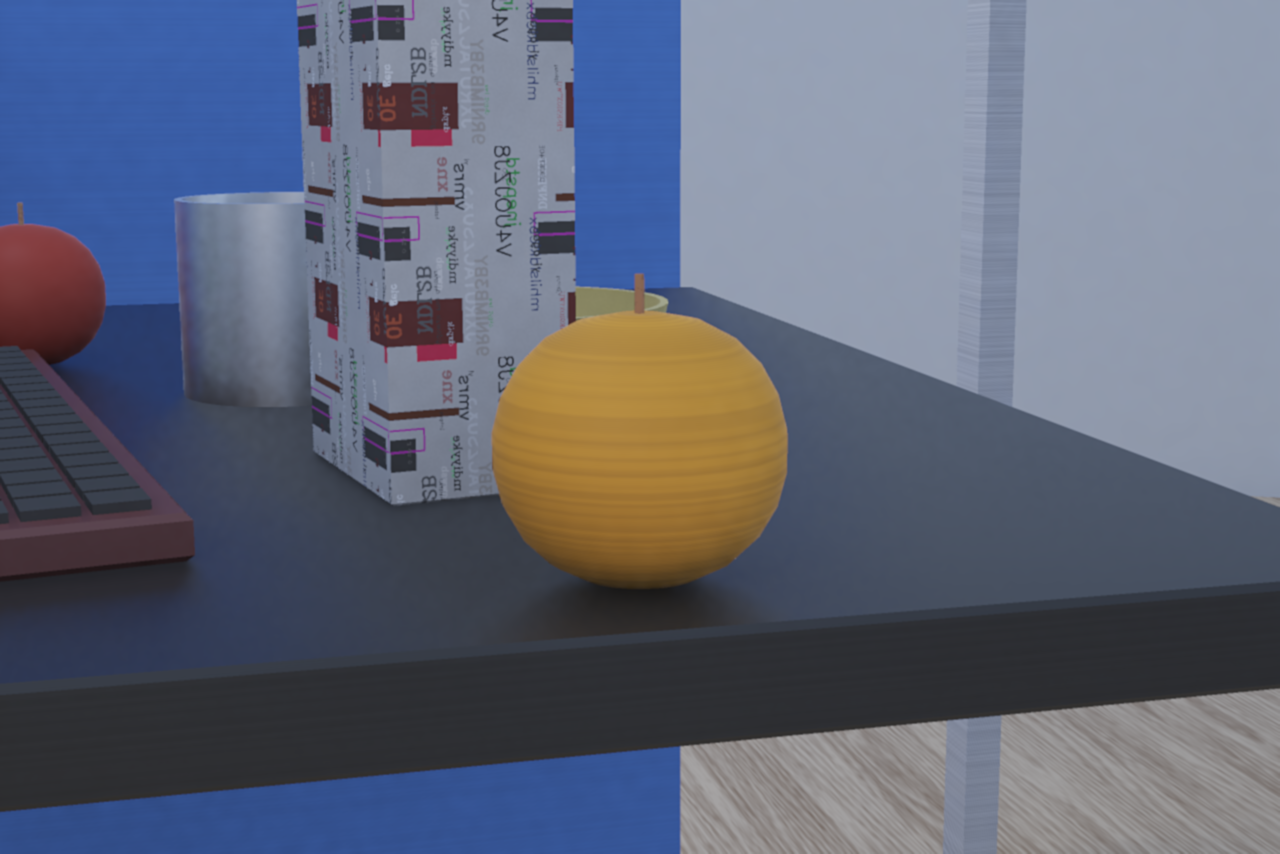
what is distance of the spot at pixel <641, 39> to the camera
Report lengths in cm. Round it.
123 centimetres

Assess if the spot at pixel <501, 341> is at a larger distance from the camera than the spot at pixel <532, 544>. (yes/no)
yes

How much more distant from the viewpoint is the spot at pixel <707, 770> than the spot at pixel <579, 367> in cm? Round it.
194 centimetres

